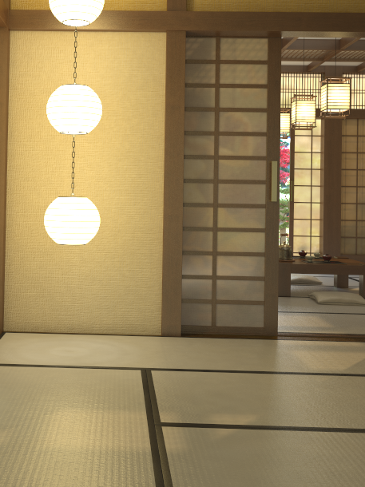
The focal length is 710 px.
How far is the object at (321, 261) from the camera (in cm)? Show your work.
Edge pixels: (295, 260), (347, 258)
Real size ≈ 55.6 cm
Apparent size = √((347 - 295)² + (260 - 258)²) = 52 px
Depth = focal length × real size / apparent size = 710 × 55.6 / 52 = 759.2 cm
